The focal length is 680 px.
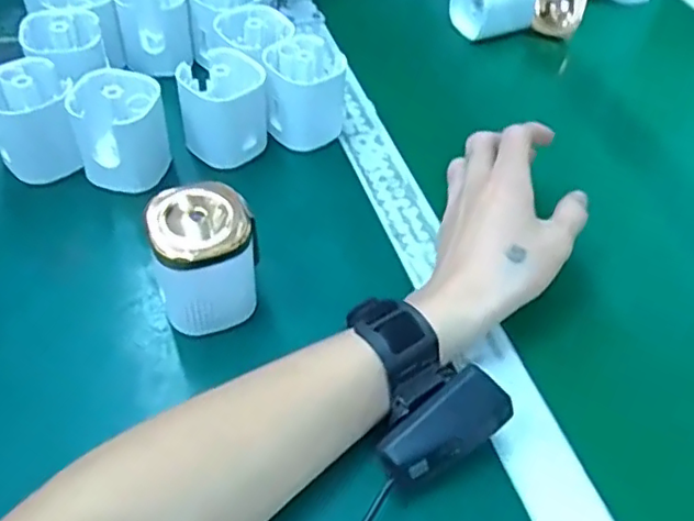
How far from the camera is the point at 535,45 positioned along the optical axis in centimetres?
68.3

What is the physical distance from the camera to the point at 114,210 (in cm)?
47.5

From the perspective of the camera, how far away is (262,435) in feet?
1.017

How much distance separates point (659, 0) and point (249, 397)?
675 millimetres

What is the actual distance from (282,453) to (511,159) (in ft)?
0.743

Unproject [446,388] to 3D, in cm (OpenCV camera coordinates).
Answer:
(5.1, 6.6, 34.9)

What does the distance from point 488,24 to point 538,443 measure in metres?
0.406

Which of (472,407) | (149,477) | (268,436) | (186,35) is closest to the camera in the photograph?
(149,477)

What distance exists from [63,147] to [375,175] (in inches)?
8.62

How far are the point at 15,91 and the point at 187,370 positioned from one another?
22.2 centimetres

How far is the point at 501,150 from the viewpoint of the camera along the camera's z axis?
0.431m

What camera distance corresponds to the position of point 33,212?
467mm

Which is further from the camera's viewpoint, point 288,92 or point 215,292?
point 288,92

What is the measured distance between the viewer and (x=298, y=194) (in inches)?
19.68

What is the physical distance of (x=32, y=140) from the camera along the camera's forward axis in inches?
18.03

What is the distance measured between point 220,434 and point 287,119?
279 millimetres

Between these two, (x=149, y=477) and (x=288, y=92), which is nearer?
(x=149, y=477)

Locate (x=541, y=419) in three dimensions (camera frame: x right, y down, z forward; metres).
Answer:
(0.113, 0.092, 0.392)

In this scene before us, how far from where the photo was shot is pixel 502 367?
40.9 cm

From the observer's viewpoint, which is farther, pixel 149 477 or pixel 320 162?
pixel 320 162

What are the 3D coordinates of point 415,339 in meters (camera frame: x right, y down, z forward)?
(0.036, 0.041, 0.353)

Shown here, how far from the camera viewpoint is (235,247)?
0.372 m

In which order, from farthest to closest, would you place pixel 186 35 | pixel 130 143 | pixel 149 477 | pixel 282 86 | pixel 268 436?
pixel 186 35
pixel 282 86
pixel 130 143
pixel 268 436
pixel 149 477
